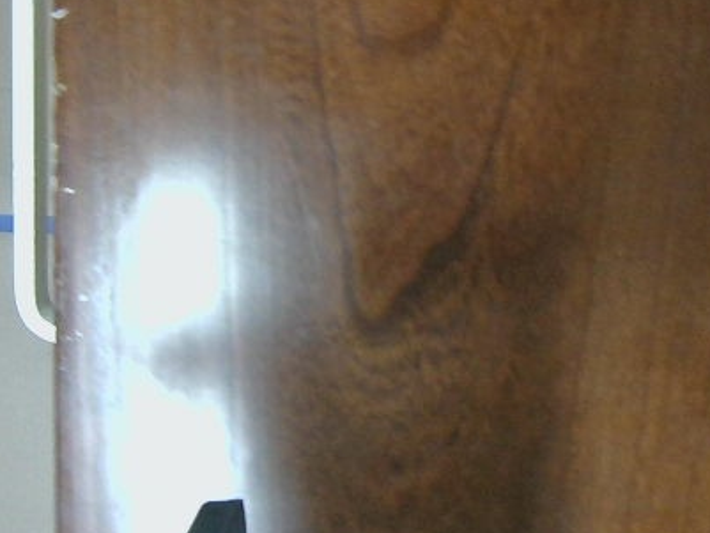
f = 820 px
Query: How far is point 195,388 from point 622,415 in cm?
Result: 14.0cm
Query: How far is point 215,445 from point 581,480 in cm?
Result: 12.1cm
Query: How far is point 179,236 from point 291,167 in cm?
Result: 4.1cm
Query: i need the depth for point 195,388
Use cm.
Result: 27.1cm
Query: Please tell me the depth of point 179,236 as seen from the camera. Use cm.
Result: 26.3cm
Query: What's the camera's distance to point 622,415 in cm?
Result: 26.9cm
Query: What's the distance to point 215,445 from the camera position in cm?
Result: 27.5cm
